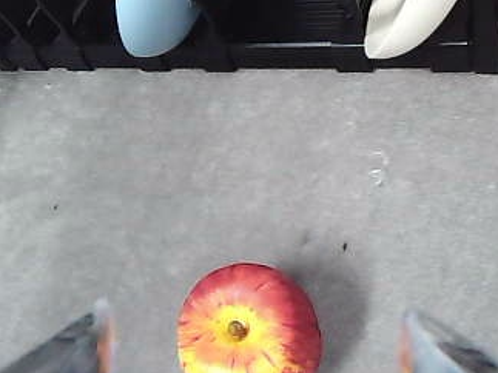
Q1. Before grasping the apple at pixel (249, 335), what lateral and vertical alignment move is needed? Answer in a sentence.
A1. The planar move that aligns the end effector with the apple at pixel (249, 335) is 0.3 centimeters left and 10.9 centimeters down.

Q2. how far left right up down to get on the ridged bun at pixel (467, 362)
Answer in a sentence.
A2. There isn't a ridged bun in this view.

